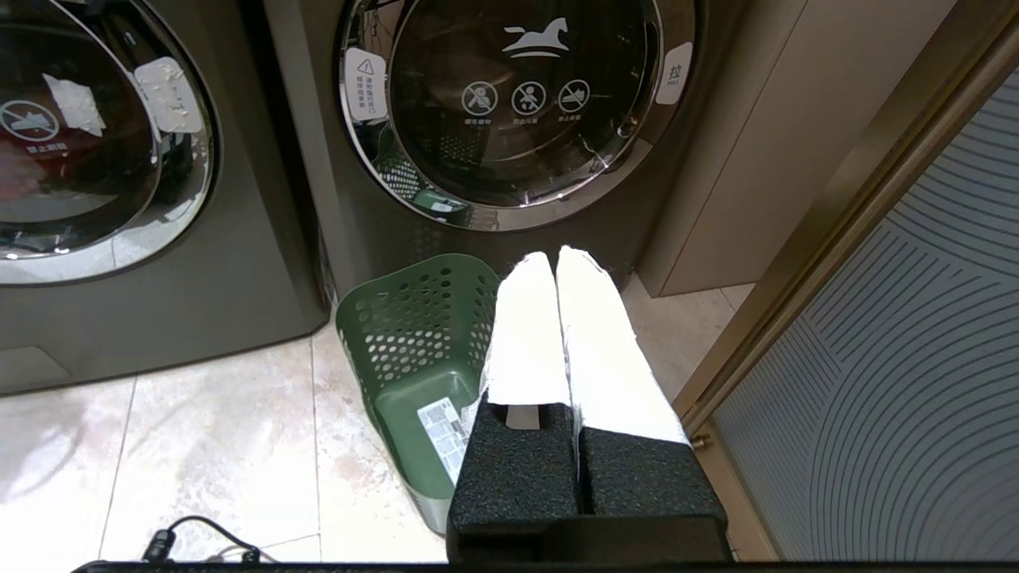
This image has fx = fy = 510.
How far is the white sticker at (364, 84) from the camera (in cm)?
66.3
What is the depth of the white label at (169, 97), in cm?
61.6
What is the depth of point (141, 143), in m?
0.685
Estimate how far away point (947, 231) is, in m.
0.485
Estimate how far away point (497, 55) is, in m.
0.696
